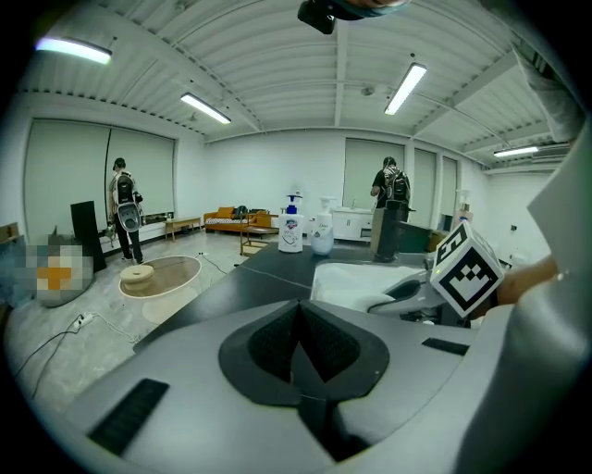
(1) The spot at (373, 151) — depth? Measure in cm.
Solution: 294.8 cm or so.
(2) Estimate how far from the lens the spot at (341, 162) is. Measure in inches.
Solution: It's 121.5 in away.
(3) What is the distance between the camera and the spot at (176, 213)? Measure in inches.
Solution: The spot at (176, 213) sits about 124.0 in away.
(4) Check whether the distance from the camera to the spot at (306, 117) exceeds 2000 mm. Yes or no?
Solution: yes
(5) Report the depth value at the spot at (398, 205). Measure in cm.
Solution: It's about 35.0 cm away.
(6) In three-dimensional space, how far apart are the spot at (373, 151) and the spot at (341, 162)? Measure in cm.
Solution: Close to 89.6 cm.
